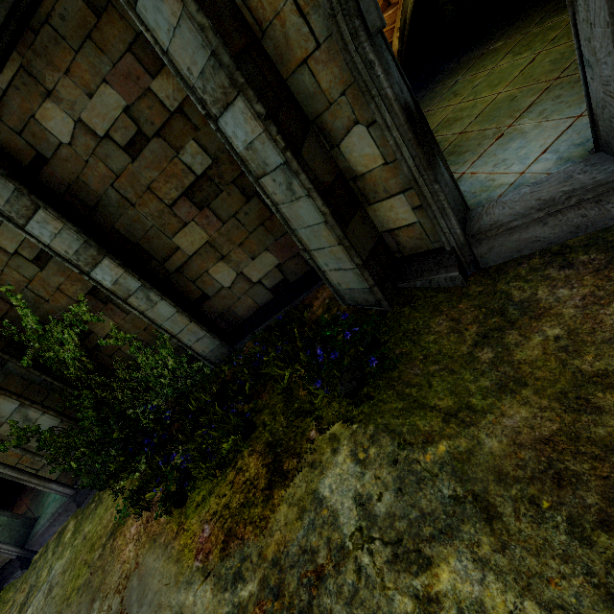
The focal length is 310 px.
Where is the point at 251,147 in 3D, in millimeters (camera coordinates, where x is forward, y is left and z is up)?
(3631, 652, 1889)

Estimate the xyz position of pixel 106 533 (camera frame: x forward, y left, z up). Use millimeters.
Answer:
(5695, 3729, -4209)

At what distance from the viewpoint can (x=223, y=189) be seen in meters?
5.45

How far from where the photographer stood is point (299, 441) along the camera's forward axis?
400 cm

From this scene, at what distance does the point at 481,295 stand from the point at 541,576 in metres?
2.79

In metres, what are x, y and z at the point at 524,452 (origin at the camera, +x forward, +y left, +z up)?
(2.59, -1.83, -1.23)

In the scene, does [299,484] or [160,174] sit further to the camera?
[160,174]

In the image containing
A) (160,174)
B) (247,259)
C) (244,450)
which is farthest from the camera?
(247,259)

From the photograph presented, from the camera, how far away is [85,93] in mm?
4664

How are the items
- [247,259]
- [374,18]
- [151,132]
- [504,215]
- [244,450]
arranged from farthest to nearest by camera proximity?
1. [247,259]
2. [151,132]
3. [244,450]
4. [504,215]
5. [374,18]

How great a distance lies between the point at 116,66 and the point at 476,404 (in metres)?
6.51

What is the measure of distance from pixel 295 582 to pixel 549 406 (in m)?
2.89

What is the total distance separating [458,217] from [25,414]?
8866 mm

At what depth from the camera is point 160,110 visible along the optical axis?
481 cm

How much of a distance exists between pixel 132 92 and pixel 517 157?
600cm

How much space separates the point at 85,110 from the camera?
4.77 m

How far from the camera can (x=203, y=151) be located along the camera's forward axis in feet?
16.8

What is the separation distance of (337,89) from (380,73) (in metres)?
0.50

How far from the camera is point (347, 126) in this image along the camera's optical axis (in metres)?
3.51

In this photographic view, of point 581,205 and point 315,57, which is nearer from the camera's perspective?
point 315,57

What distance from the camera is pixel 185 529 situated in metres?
4.40

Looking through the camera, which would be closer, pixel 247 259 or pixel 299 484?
pixel 299 484

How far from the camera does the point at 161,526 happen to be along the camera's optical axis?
15.7ft
